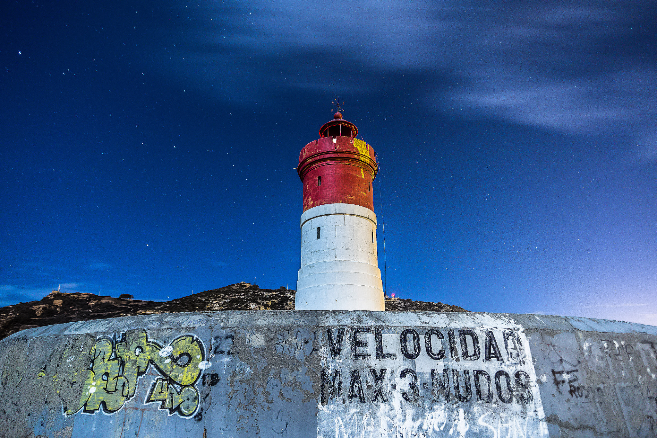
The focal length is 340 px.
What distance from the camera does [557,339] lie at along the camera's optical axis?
559 cm

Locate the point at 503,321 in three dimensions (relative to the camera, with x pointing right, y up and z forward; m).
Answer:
(2.90, -1.68, 5.65)

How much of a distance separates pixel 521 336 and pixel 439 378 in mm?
1566

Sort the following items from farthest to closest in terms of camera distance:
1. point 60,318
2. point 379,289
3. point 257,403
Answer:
point 60,318 → point 379,289 → point 257,403

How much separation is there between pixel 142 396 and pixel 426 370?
14.3 ft

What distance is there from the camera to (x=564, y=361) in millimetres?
5480

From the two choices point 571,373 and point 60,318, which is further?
point 60,318

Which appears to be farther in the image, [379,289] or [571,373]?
[379,289]

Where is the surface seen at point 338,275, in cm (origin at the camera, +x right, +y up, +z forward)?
(36, -199, 1203)

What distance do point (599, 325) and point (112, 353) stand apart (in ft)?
27.3

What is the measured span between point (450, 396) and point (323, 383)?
1896mm

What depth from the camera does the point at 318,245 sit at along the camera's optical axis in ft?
41.6

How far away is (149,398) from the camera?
17.1 ft

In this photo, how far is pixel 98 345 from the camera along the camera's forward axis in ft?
18.9

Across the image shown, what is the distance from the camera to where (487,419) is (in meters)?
5.02

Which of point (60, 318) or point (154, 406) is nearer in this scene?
point (154, 406)

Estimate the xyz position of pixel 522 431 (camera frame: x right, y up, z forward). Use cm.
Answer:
(282, -307, 496)

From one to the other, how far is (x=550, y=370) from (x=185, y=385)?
223 inches

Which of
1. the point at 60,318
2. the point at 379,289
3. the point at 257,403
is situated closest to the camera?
the point at 257,403

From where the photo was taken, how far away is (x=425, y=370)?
17.2 ft

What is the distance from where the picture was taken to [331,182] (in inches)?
521

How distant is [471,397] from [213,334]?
13.4 feet

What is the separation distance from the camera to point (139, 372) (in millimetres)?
5379
